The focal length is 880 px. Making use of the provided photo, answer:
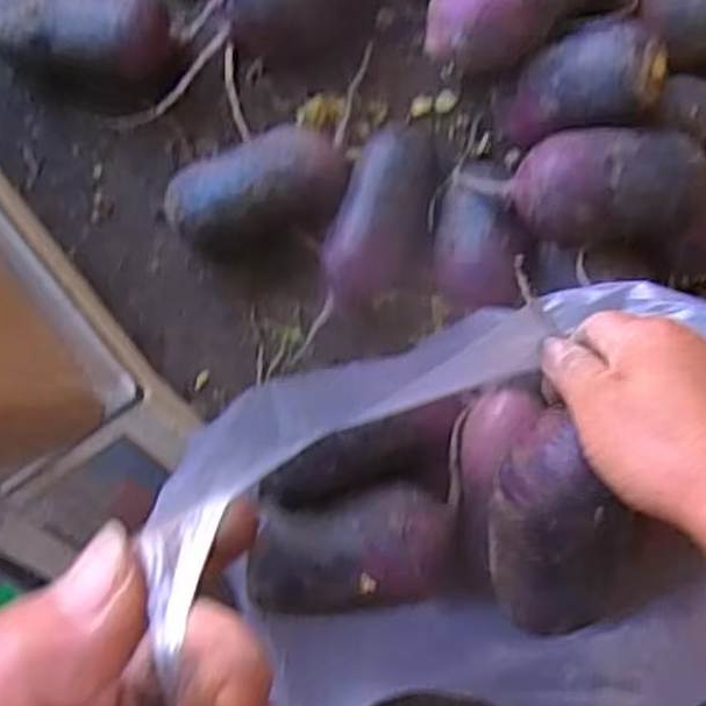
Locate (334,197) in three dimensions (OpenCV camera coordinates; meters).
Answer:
(-0.010, -0.099, 0.575)

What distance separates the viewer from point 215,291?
612 mm

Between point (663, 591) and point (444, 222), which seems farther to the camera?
point (444, 222)

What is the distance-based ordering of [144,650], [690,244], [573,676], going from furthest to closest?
1. [690,244]
2. [573,676]
3. [144,650]

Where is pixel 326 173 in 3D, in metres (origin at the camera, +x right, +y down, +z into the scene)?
(-0.015, -0.113, 0.570)

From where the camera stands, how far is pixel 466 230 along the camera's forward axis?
21.92 inches

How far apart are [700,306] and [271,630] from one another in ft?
0.895

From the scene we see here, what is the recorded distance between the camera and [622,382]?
1.145 ft

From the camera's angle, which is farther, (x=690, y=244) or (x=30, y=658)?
(x=690, y=244)

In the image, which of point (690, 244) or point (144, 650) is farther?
point (690, 244)

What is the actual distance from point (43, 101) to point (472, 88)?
0.942ft

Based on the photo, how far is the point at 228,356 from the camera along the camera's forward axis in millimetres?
618

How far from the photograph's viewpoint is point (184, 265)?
2.006 ft

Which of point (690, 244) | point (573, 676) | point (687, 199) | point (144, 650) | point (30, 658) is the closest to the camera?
point (30, 658)

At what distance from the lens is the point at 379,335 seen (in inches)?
24.33

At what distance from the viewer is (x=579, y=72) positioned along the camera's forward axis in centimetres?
51.1

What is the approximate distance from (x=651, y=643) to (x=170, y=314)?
15.02 inches

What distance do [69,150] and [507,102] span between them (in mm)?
290

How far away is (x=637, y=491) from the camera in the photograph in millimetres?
337

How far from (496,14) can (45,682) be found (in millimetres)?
462

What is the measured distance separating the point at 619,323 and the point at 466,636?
7.07 inches

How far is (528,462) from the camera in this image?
0.408m

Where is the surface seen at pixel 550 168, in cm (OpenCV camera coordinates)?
(11.6, -10.7, 50.5)
